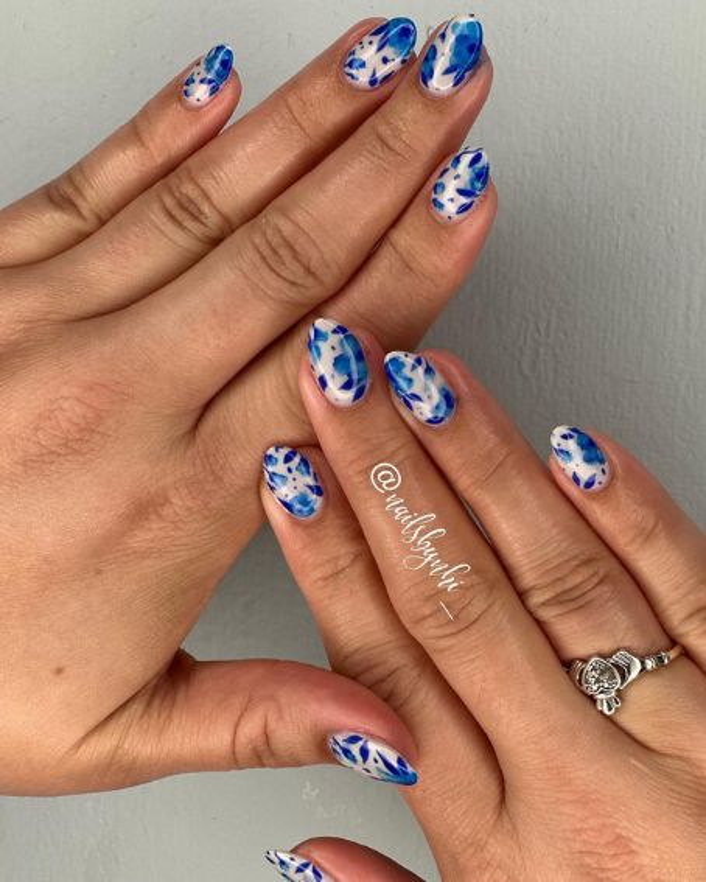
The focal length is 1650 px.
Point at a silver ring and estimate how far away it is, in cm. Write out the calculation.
Position in the image: (616, 674)
Edges: (577, 686), (683, 651)
Span in pixels = sqrt((683 - 577)^2 + (686 - 651)^2) = 112 px
True span: about 1.9 cm
Depth = focal length * true span / span in pixels = 1650 * 1.9 / 112 = 28.0 cm
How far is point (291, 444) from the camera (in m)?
0.298
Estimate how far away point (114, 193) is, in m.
0.325
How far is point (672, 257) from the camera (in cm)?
31.8
